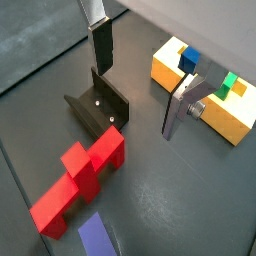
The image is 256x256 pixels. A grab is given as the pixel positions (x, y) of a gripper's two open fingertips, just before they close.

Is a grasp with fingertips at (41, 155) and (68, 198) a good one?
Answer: No

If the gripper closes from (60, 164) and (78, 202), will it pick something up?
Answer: Yes

